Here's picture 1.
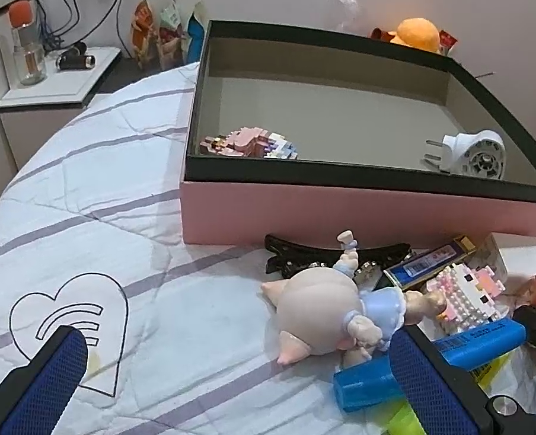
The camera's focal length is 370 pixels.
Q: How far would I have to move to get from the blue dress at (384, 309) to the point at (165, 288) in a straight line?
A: ~108 mm
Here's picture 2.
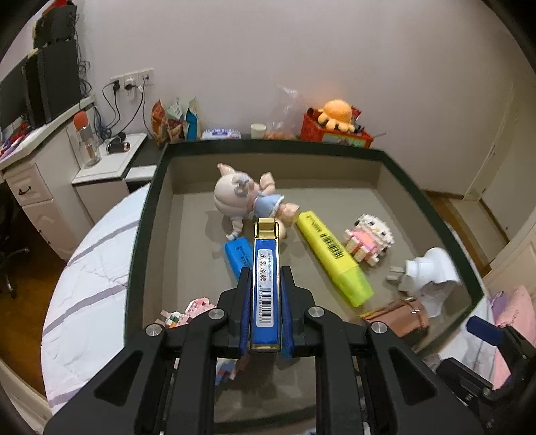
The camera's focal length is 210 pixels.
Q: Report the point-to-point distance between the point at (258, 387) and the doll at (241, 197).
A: It's about 144 mm.
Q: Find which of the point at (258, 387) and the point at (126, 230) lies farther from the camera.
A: The point at (126, 230) is further.
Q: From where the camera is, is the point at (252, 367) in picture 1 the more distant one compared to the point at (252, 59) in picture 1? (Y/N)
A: N
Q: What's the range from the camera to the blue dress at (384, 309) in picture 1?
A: Approximately 163 mm.
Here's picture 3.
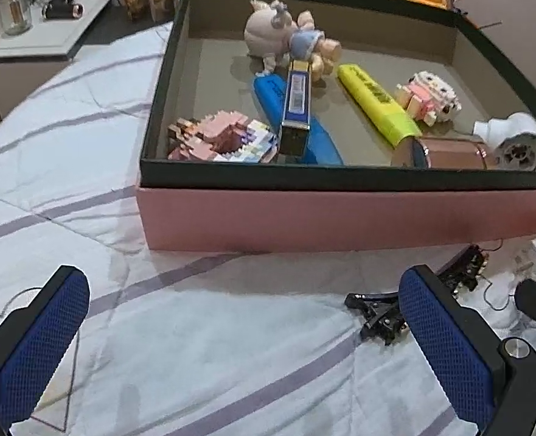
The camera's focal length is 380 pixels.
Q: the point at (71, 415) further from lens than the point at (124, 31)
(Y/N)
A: N
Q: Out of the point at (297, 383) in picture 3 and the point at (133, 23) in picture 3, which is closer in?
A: The closer one is the point at (297, 383) in picture 3.
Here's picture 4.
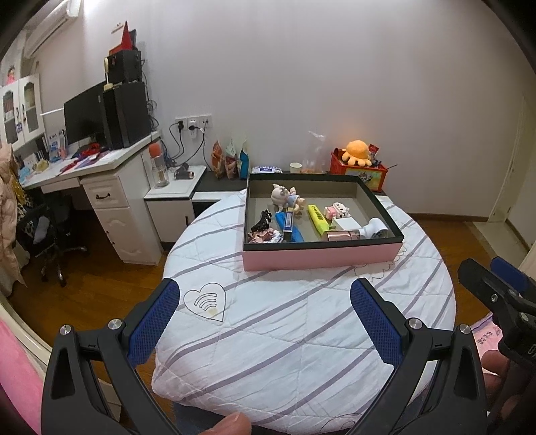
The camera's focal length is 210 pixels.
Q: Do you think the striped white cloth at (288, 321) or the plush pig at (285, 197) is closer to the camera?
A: The striped white cloth, I think.
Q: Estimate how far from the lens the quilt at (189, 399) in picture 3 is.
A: It's about 138 mm away.
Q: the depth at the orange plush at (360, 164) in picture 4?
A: 1075 mm.
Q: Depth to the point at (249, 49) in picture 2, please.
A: Somewhere near 705 mm.
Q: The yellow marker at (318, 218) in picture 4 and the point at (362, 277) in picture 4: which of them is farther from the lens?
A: Probably the yellow marker at (318, 218) in picture 4.
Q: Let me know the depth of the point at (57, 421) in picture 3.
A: About 119 mm.
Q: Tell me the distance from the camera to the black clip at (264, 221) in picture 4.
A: I'd estimate 376 mm.
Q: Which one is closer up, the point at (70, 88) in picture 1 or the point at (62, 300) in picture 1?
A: The point at (62, 300) in picture 1 is the nearer one.
